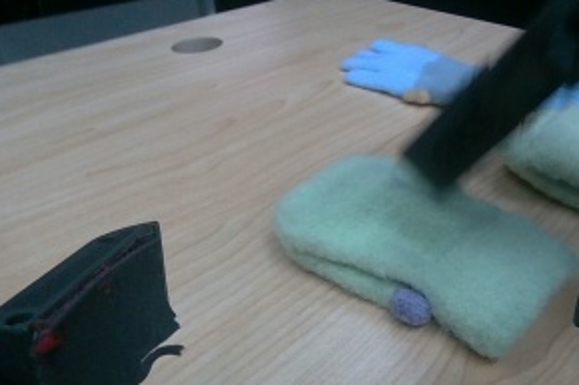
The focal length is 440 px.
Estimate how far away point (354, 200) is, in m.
0.181
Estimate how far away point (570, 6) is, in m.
0.095
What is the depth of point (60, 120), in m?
0.307
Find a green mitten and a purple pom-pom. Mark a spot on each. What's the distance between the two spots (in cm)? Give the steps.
Green mitten: pixel (420, 252), depth ≈ 16.4 cm
Purple pom-pom: pixel (410, 302), depth ≈ 15.8 cm
Difference in the image plane ≈ 1.9 cm
Depth difference = 16.4 - 15.8 = 0.6 cm
Total distance = √(difference in the image plane² + depth difference²) = √(1.9² + 0.6²) = 2.0 cm
